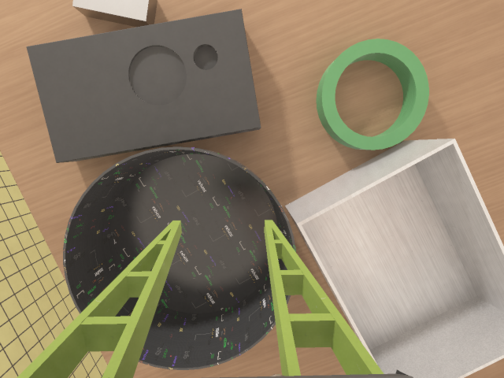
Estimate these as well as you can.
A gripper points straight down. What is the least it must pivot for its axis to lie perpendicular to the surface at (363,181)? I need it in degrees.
90 degrees.
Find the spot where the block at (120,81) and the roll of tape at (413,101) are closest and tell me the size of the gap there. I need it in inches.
2.4 in.
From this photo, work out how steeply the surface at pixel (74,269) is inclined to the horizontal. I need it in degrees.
89 degrees.
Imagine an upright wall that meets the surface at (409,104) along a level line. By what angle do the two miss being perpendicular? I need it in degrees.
90 degrees.
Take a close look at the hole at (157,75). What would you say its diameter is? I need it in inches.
2.0 in.
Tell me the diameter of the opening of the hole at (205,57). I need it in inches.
0.9 in.
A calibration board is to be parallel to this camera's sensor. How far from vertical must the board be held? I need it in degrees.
82 degrees.
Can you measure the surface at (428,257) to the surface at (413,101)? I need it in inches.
6.5 in.
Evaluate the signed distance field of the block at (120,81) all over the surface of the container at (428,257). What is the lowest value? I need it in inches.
3.2 in.
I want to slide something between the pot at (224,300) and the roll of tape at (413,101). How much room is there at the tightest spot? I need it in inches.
3.2 in.
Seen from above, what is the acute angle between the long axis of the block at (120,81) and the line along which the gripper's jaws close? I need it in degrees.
10 degrees.
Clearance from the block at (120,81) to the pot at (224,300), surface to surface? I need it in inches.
0.3 in.
